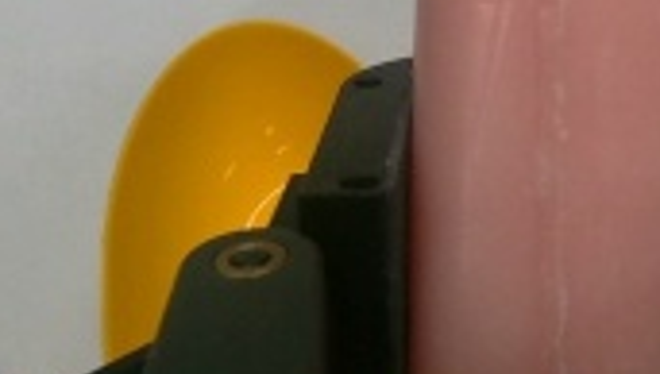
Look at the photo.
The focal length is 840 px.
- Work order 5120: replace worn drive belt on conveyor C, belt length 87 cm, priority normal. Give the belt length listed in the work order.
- 87 cm
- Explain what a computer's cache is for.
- A cache keeps frequently used data close at hand so it can be accessed faster.
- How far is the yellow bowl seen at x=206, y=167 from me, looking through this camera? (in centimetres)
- It's roughly 19.0 cm from the lens.
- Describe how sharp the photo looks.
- soft and slightly blurry
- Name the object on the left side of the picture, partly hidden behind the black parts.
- a yellow bowl
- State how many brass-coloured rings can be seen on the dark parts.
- There is one brass-coloured ring.
